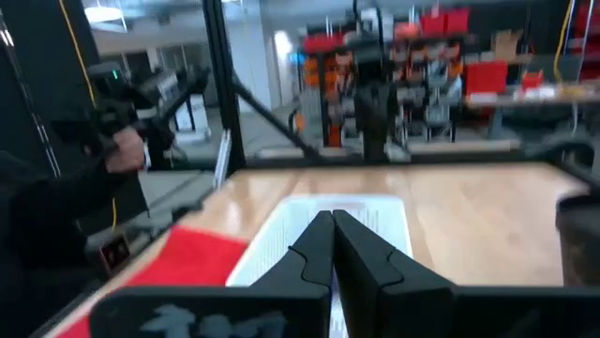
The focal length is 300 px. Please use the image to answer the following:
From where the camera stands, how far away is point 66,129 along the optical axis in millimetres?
665

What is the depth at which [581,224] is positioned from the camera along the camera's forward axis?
254 millimetres

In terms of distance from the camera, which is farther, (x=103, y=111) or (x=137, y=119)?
(x=137, y=119)

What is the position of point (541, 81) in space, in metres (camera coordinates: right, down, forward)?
(1.715, -0.630, 2.136)

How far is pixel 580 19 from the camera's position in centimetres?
294.0

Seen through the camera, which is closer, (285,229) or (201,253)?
(285,229)

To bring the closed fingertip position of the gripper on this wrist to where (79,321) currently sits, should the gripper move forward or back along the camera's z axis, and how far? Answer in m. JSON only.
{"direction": "forward", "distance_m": 0.214}

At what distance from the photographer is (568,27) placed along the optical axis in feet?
9.851

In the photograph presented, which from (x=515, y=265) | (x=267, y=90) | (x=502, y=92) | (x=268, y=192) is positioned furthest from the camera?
(x=267, y=90)

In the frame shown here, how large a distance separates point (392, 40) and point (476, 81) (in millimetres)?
701

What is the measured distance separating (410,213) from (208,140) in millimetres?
3622

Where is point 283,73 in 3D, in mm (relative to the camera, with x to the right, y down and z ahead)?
(-261, -1430, 4511)

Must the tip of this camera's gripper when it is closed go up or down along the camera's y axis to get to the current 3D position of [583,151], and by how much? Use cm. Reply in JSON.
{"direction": "up", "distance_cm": 5.6}

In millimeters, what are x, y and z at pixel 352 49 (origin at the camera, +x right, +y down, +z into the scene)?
(97, -224, 562)

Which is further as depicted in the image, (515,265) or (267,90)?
(267,90)

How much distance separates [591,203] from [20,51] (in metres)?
2.599

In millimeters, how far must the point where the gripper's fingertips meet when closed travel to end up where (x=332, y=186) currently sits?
539

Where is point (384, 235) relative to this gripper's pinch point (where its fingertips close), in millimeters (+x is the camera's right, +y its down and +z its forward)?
(92, 61, 259)

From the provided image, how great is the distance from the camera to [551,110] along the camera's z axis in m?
2.448

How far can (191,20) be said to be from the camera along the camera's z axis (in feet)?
14.440

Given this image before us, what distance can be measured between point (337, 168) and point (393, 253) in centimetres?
68.6

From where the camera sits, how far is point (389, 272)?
0.204 ft

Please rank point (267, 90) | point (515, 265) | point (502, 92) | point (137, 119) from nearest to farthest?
point (515, 265), point (137, 119), point (502, 92), point (267, 90)

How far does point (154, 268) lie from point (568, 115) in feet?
10.355

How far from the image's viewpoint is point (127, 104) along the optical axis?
0.693 m

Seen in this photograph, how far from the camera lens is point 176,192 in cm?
288.8

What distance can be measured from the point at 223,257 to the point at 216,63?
497 millimetres
